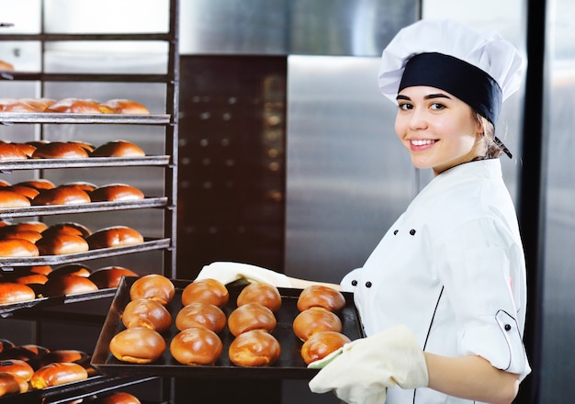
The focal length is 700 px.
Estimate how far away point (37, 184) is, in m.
2.604
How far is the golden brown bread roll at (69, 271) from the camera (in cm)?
260.7
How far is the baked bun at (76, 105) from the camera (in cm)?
246.5
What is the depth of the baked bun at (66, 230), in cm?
257.2
